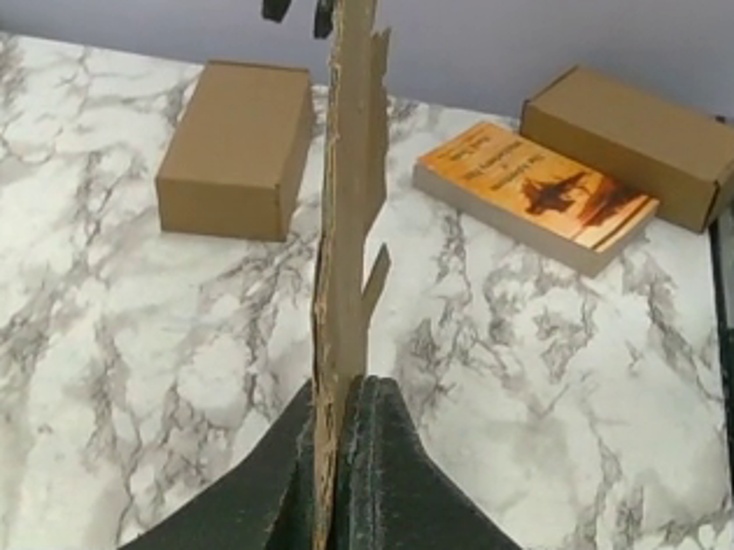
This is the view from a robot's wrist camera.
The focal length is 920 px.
| distance from camera to point column 171, row 371 | 60.0 centimeters |
| depth order point column 161, row 199 vs point column 103, row 425 - farther | Point column 161, row 199 |
| point column 632, row 108 observed depth | 78.8 centimeters |
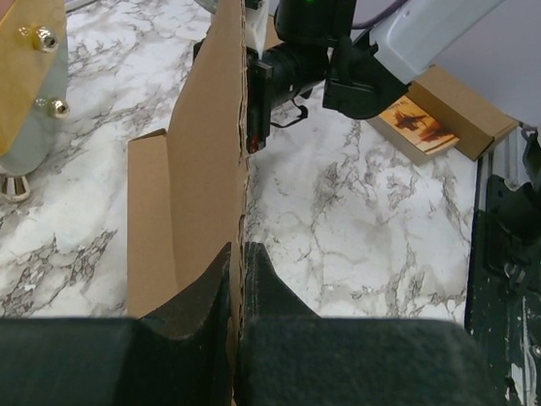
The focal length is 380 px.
| distance from camera to point column 489, row 292 | 46.2 centimeters |
| depth order point column 64, row 127 vs point column 459, row 126 - farther | Point column 459, row 126 |
| point column 300, row 69 observed depth | 37.6 centimeters |
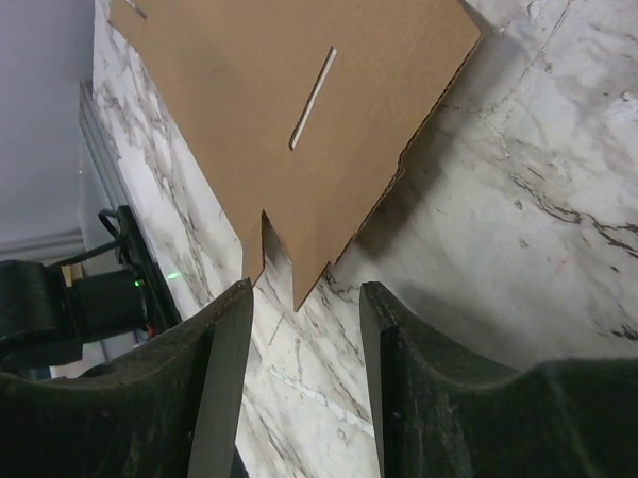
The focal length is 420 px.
| distance from camera to point column 497, row 368 | 7.3 centimeters |
| depth order point column 324, row 361 vs point column 198, row 12 - farther | Point column 198, row 12 |
| point column 422, row 277 observed depth | 14.6 centimeters |
